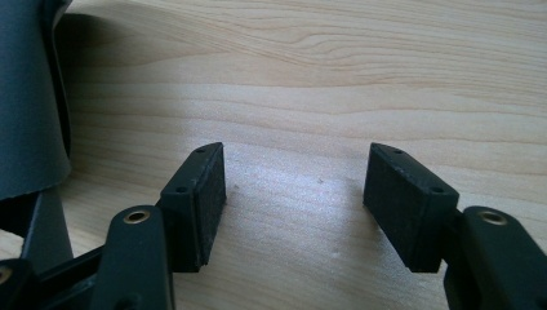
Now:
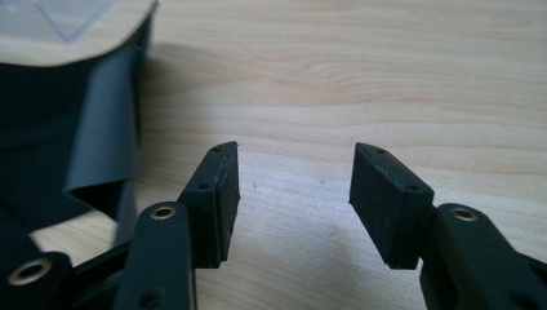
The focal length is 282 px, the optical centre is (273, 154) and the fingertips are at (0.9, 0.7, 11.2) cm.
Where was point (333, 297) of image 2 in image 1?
out of view
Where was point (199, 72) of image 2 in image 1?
[165, 40]
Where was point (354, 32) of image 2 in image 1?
[354, 0]
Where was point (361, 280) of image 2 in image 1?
out of view
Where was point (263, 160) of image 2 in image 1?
[247, 154]
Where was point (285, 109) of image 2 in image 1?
[273, 89]
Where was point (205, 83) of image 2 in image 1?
[173, 53]
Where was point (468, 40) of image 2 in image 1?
[483, 16]
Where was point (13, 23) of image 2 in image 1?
out of view
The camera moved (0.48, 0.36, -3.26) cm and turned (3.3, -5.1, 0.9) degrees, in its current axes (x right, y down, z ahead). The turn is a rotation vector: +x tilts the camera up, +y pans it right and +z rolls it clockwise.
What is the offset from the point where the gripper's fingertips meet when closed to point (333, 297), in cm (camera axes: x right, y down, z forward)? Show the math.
Match in image 1: out of view, so can't triangulate
Depth ~ 11.9 cm
Right of the camera = (x - centre x) * depth / focal length = (333 - 273) * 11.9 / 282 = 2.5 cm
Down from the camera = (y - centre y) * depth / focal length = (297 - 154) * 11.9 / 282 = 6.0 cm
From the fingertips = (right, down, depth) - fingertips = (2.5, 6.0, 11.9) - (0.9, 0.7, 11.2) = (1.6, 5.3, 0.7) cm
Would the fingertips close on that exact spot? no
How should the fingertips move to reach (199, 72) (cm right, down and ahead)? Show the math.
Match in image 1: (165, 40)
Lens distortion: small
With the camera's turn undone = (165, 40) rotated by (-3.3, 5.1, -0.9) degrees = (193, 63)
Shift in y = 63 - 72 = -9 px, too small to triangulate
Depth ~ 19.8 cm
Right of the camera = (x - centre x) * depth / focal length = (199 - 273) * 19.8 / 282 = -5.2 cm
Down from the camera = (y - centre y) * depth / focal length = (72 - 154) * 19.8 / 282 = -5.8 cm
From the fingertips = (right, down, depth) - fingertips = (-5.2, -5.8, 19.8) - (0.9, 0.7, 11.2) = (-6.1, -6.5, 8.6) cm
Would the fingertips close on that exact spot? no
